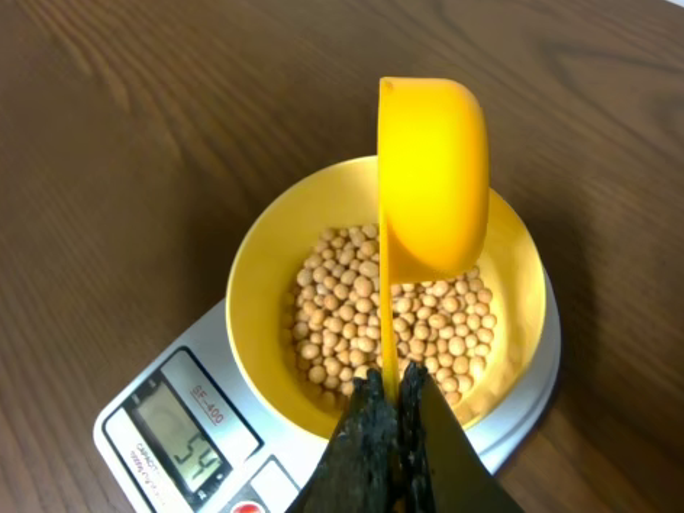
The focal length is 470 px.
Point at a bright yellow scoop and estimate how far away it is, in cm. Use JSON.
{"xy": [434, 165], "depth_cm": 11.5}
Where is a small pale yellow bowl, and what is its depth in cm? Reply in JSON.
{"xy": [331, 200], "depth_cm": 21.0}
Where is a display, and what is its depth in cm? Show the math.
Position in the image: (192, 454)
Endpoints: (162, 447), (196, 425)
Size in the image = √((196 − 162)² + (447 − 425)²) = 40 px
True size ≈ 1.9 cm
Depth = focal length × true size / size in the image = 470 × 1.9 / 40 = 22.3 cm
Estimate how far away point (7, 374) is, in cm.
26.2
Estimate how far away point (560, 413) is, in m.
0.23
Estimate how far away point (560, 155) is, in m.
0.30
